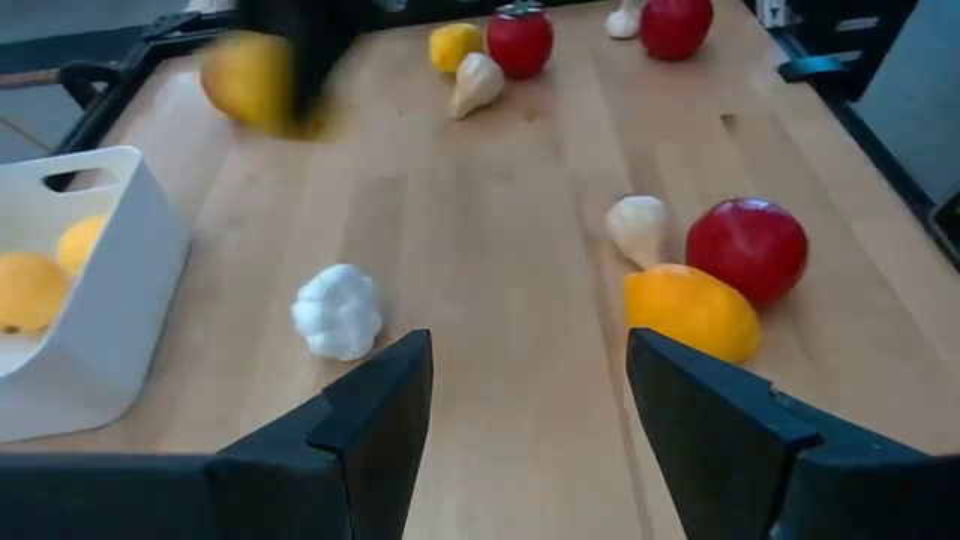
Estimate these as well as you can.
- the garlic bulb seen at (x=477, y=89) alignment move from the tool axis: Left 18 millimeters, up 64 millimeters.
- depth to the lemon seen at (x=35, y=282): 348 millimeters.
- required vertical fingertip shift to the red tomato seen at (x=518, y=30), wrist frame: Up 117 millimeters.
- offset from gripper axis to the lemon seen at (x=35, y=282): Left 335 millimeters, down 69 millimeters.
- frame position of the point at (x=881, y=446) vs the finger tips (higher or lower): Lower.
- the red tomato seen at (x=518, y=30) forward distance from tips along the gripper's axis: 421 millimeters.
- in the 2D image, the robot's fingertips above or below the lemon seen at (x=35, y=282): Below.
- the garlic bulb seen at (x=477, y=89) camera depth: 456 millimeters.
